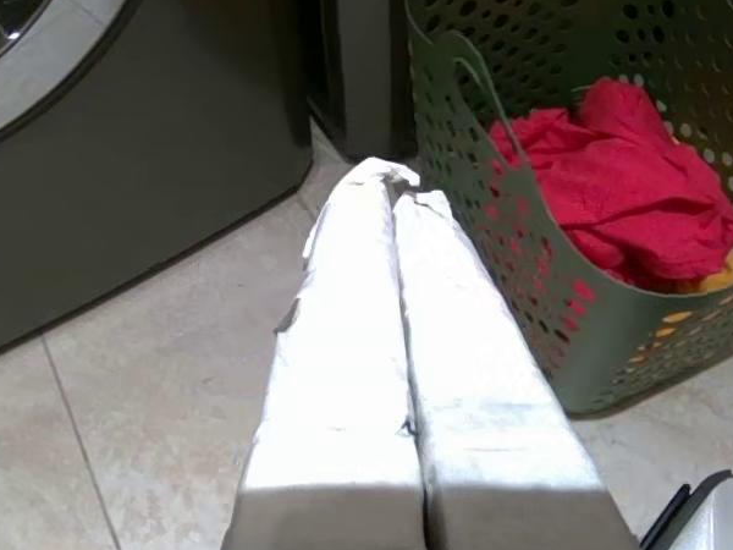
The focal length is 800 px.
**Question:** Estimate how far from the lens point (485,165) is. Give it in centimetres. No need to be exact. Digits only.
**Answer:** 63

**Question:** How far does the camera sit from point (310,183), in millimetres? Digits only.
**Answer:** 967

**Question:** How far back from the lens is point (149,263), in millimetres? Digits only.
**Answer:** 870

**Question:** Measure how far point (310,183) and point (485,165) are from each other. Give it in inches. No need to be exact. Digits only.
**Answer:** 15

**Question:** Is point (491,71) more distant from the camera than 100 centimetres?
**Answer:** no

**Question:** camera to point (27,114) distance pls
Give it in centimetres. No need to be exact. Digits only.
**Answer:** 63

